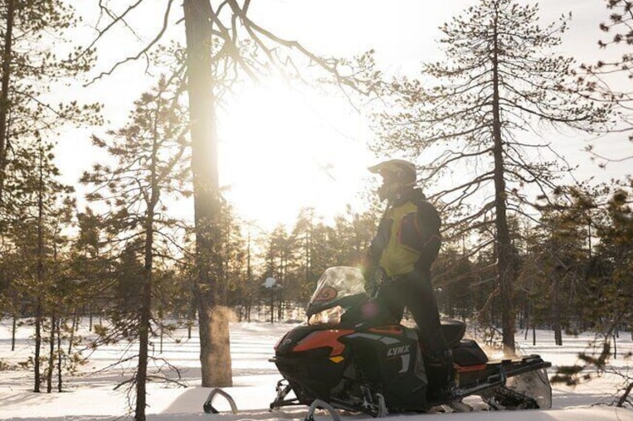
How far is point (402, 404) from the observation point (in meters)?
5.65

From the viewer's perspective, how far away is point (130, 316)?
5056 mm

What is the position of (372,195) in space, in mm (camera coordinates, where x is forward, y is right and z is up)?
(17169, 1497, 412)

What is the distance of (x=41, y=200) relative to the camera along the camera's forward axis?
14.2 meters

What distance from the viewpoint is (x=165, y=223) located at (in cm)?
513

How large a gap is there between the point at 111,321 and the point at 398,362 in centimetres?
245

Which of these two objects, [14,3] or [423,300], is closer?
[423,300]

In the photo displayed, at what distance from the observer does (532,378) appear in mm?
6723

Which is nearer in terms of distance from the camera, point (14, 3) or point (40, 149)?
point (40, 149)

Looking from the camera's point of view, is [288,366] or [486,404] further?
[486,404]

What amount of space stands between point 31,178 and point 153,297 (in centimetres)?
1023

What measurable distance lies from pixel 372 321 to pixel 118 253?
227 centimetres

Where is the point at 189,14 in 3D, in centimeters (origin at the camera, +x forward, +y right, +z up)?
(1053, -209, 323)

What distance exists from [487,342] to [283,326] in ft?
168

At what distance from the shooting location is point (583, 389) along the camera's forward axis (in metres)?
12.5

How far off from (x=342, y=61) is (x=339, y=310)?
659 centimetres

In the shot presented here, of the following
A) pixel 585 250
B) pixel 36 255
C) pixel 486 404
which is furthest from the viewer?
pixel 36 255

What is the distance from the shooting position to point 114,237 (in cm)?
517

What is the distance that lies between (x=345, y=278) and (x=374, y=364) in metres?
0.83

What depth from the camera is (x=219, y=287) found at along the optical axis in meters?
9.13

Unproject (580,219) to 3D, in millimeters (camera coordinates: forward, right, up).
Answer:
(4106, 1701, -56)

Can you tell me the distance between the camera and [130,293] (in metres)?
5.08

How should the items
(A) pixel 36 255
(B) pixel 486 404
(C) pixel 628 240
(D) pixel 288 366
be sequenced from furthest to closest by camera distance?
(A) pixel 36 255
(B) pixel 486 404
(D) pixel 288 366
(C) pixel 628 240
